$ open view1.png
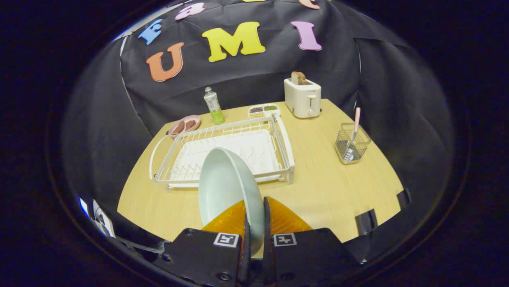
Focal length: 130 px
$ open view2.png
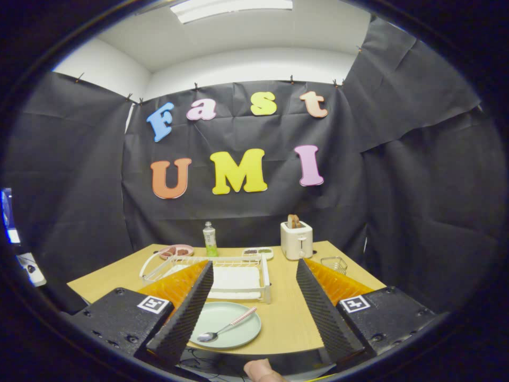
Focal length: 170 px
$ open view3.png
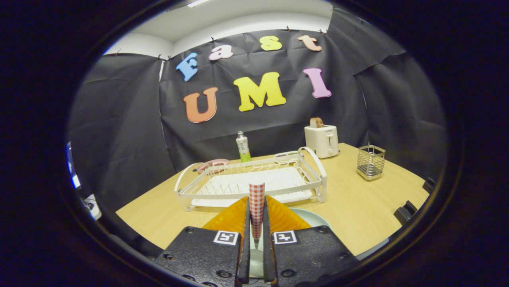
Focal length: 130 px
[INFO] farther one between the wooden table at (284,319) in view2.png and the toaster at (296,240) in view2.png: the toaster
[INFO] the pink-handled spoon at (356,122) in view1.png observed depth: 302 millimeters
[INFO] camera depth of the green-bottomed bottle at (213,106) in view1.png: 590 millimeters
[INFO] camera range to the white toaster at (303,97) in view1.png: 500 millimeters
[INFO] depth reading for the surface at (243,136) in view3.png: 694 millimeters
